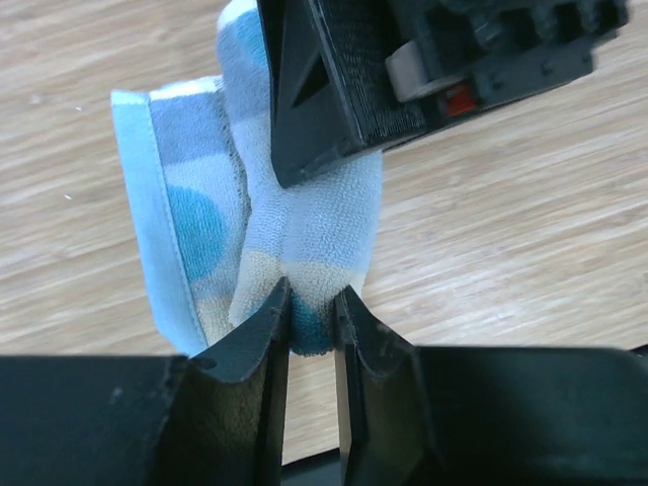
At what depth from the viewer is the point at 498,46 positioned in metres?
0.077

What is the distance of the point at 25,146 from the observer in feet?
0.616

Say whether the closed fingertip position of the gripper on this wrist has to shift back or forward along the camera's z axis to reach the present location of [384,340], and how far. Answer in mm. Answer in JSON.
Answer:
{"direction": "back", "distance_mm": 58}

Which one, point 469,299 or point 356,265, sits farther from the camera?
point 469,299

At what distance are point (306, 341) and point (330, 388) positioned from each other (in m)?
0.071

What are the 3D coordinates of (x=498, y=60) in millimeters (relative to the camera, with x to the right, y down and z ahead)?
(34, -37, 78)

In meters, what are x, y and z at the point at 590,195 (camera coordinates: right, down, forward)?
(0.132, -0.024, 0.196)

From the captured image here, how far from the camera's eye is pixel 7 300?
0.189 meters

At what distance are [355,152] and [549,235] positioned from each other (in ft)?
0.493

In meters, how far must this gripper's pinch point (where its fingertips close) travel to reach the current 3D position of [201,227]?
0.057

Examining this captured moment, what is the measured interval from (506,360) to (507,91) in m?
0.066

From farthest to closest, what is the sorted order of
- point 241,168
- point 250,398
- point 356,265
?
1. point 241,168
2. point 356,265
3. point 250,398

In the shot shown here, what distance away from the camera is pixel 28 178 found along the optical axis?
188 mm

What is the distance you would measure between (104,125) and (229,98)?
7.1cm

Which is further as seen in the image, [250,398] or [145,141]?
[145,141]

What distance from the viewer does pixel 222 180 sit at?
16.8cm

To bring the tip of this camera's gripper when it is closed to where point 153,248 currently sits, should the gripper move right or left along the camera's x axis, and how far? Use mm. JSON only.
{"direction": "left", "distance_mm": 68}

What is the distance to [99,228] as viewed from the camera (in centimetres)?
18.9

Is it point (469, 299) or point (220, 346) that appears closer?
point (220, 346)

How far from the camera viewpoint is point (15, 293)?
189 millimetres

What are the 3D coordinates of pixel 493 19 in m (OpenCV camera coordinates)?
(0.031, -0.042, 0.073)

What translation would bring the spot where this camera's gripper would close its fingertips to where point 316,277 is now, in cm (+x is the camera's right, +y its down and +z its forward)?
(0.0, -0.7, -1.5)

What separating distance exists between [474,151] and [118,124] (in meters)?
0.165

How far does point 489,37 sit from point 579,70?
4.0 cm

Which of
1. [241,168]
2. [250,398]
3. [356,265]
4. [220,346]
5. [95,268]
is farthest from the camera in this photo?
[95,268]

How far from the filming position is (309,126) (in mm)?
124

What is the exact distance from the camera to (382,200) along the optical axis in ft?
0.633
